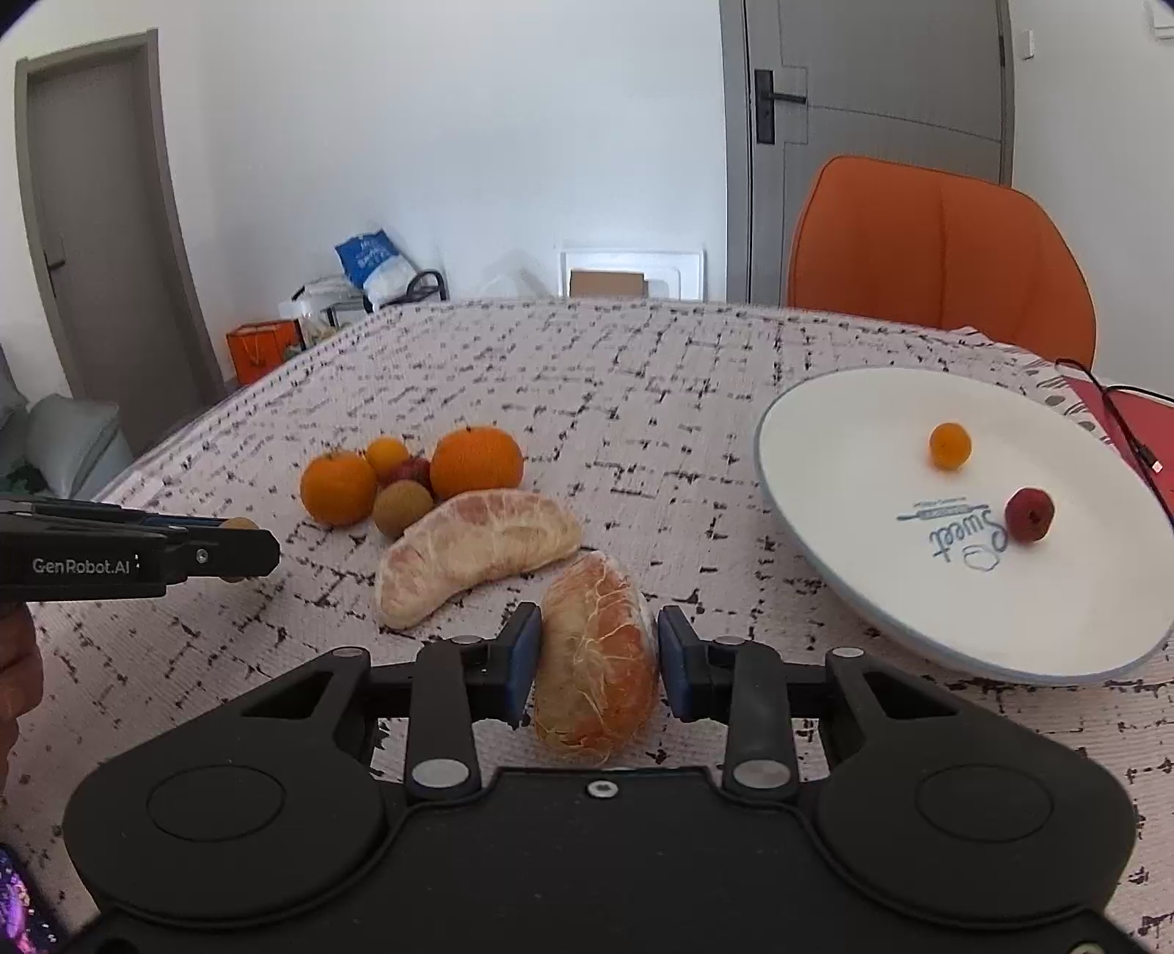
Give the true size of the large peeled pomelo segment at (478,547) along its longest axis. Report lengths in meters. ~0.083 meters
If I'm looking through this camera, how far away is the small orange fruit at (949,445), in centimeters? ~23.6 centimeters
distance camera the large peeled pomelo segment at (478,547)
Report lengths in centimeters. ~21.1 centimeters
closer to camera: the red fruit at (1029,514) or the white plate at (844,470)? the red fruit
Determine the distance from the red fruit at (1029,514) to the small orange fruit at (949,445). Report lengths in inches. ~2.4 inches
